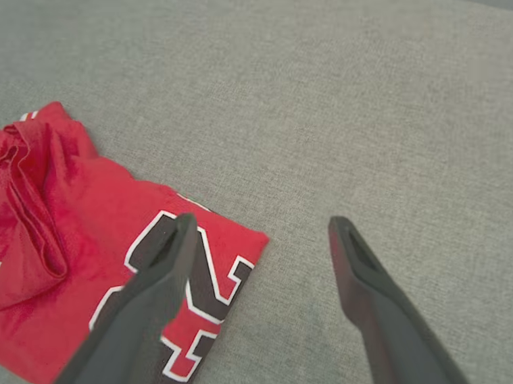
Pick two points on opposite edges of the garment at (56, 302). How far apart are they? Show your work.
Real size: about 15.6 cm
Opposite edges: (17, 374), (129, 173)
Apparent size = sqrt((129 - 17)^2 + (374 - 173)^2) = 230 px
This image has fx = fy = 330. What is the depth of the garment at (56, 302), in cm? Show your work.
Distance = focal length * real size / apparent size = 330 * 15.6 / 230 = 22.4 cm
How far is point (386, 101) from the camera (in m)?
0.25
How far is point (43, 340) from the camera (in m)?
0.22
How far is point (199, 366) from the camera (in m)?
0.19
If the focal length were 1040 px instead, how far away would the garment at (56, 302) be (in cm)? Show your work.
Distance = focal length * real size / apparent size = 1040 * 15.6 / 230 = 70.5 cm
